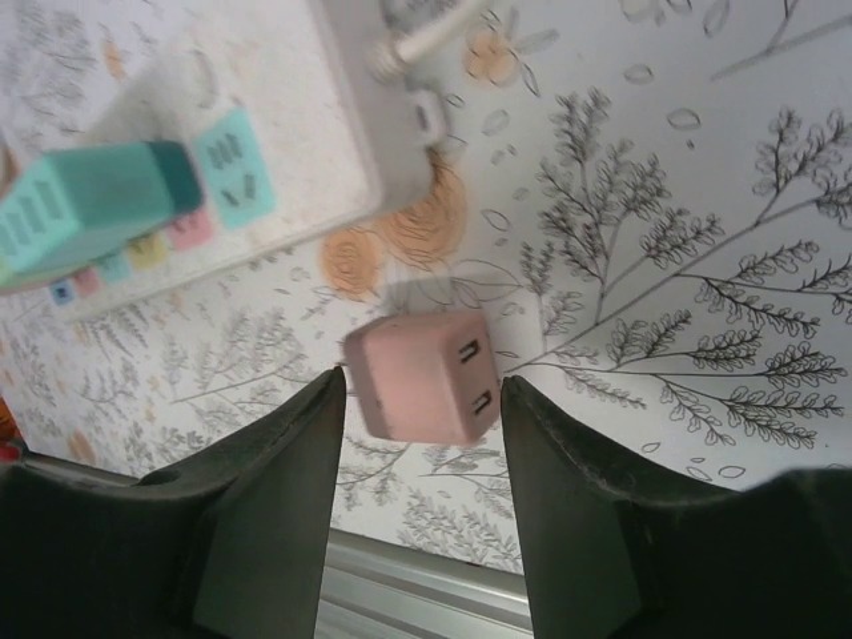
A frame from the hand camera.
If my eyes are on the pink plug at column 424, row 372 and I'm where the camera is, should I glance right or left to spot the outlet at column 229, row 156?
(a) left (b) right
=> a
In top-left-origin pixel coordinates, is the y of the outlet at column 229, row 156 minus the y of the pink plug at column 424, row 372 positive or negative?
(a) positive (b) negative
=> b
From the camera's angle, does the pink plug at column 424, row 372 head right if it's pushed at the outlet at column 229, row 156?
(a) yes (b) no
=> b
